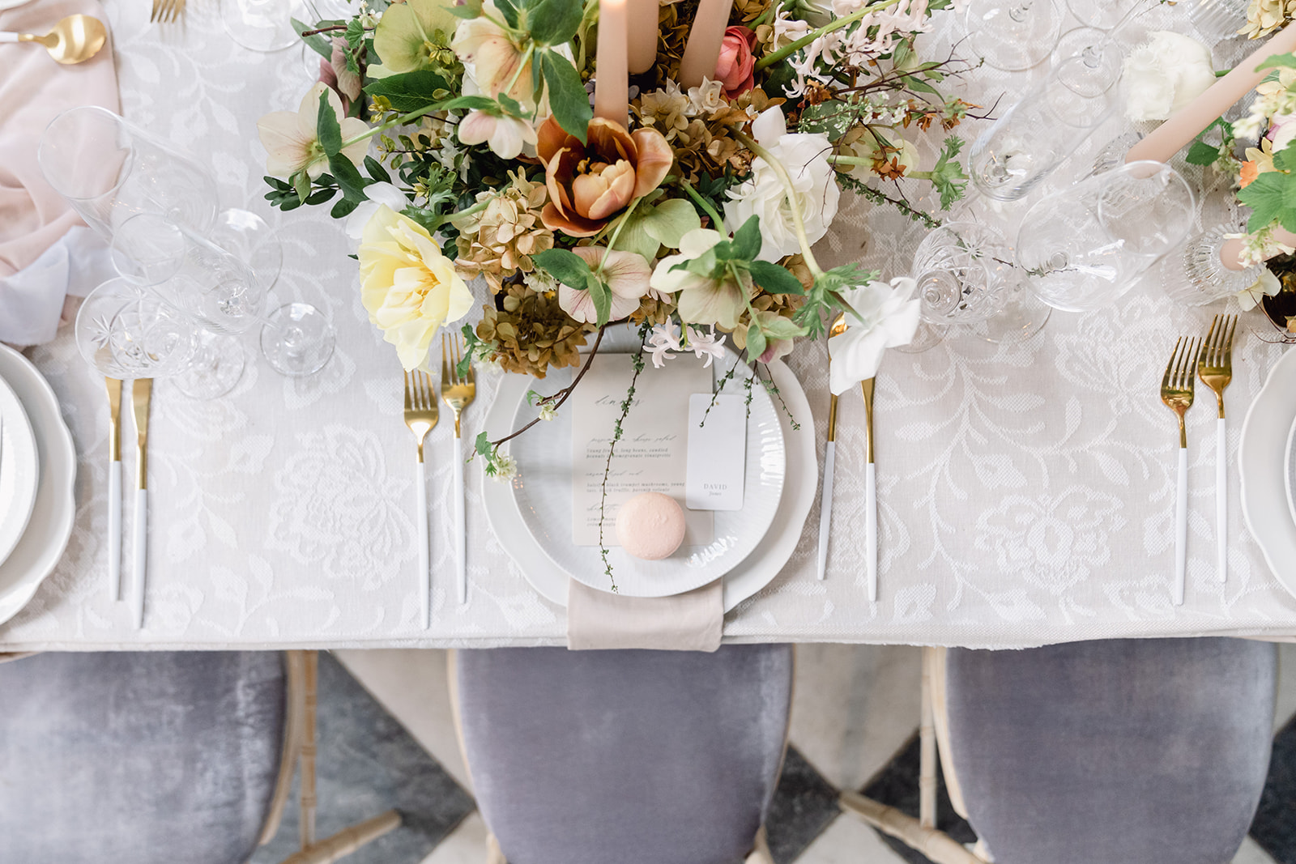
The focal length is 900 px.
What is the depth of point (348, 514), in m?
0.731
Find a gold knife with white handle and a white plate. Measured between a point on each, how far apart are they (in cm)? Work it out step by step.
Gold knife with white handle: pixel (142, 492), depth ≈ 72.4 cm
White plate: pixel (739, 574), depth ≈ 72.9 cm
Offset across the image ≈ 48.6 cm
Depth offset = 72.9 − 72.4 = 0.5 cm
Straight-line distance = √(offset across the image² + depth offset²) = √(48.6² + 0.5²) = 48.6 cm
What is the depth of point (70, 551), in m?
0.723
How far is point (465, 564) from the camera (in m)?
0.730
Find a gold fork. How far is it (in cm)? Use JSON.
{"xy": [1218, 382], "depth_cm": 74.8}
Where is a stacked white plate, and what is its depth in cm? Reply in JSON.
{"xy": [690, 569], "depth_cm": 72.0}
